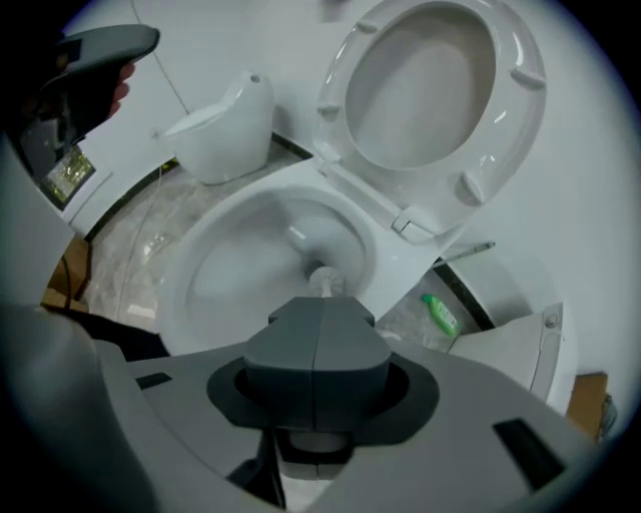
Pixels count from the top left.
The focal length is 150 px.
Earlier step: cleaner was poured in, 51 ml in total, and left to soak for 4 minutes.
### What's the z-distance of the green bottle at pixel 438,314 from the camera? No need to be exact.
54 cm

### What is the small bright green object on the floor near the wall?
A plastic bottle

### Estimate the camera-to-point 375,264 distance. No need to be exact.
24 cm

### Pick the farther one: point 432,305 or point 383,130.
Point 432,305

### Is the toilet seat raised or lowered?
The toilet seat is raised.

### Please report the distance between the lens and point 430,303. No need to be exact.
57 cm

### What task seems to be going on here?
The inside of a toilet bowl is being scrubbed with a brush.

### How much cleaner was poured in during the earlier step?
51 ml

